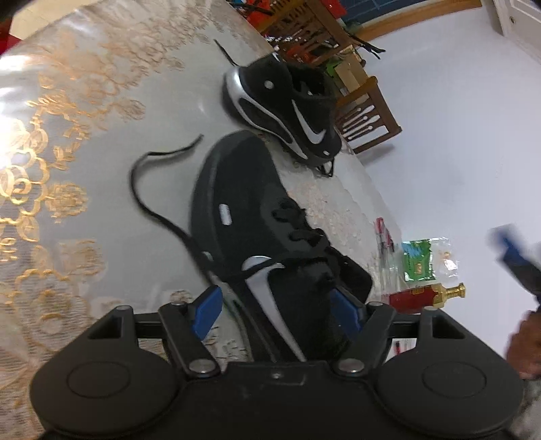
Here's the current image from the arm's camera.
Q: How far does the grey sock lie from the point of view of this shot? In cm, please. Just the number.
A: not found
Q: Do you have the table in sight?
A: yes
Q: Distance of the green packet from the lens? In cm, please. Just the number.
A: 99.4
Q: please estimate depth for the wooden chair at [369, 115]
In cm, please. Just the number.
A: 123.7
